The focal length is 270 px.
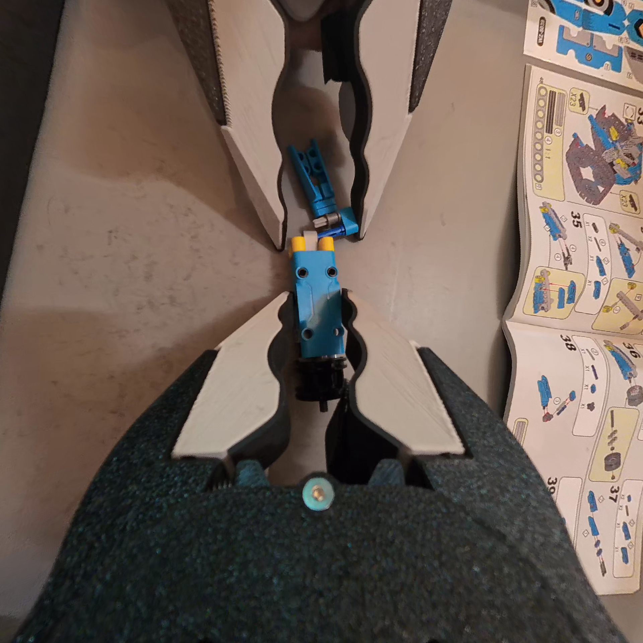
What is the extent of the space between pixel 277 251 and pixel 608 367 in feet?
0.768

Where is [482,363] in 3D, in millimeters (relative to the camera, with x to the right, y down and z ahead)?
(110, 29, 184)

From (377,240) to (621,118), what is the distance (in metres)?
0.215

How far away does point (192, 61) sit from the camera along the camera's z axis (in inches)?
3.72

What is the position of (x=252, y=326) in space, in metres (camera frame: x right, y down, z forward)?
(-0.027, 0.002, 0.105)

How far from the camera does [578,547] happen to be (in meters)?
0.189

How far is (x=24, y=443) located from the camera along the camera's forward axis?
141 millimetres

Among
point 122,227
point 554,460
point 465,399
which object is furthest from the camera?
point 554,460

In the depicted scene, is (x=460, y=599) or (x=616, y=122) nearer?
(x=460, y=599)

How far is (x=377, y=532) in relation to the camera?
4.6 cm

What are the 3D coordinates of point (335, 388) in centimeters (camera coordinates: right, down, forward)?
(0.7, 3.5, 14.1)

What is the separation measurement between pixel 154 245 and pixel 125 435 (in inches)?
4.79

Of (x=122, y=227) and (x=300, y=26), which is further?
(x=122, y=227)

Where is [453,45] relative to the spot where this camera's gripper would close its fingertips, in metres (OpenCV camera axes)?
(0.091, -0.175, 0.033)

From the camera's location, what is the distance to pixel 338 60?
115 millimetres

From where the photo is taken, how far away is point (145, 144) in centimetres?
15.4

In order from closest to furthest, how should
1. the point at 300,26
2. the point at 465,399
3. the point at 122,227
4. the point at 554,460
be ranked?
the point at 465,399, the point at 300,26, the point at 122,227, the point at 554,460

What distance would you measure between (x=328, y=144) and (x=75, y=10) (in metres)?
0.154

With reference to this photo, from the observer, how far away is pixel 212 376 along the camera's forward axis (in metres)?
0.083

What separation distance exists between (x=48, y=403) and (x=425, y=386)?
188mm

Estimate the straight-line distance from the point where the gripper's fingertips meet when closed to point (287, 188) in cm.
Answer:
7.1

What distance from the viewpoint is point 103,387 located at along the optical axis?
0.484ft

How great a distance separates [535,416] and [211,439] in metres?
0.203

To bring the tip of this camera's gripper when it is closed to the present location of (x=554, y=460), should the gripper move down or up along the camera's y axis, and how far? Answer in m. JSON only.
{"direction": "down", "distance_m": 0.110}

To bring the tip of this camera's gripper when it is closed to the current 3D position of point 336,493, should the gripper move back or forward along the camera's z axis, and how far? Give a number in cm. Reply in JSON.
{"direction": "back", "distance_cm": 10.0}

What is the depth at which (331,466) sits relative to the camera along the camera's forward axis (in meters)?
0.116

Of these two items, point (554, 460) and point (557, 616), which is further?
point (554, 460)
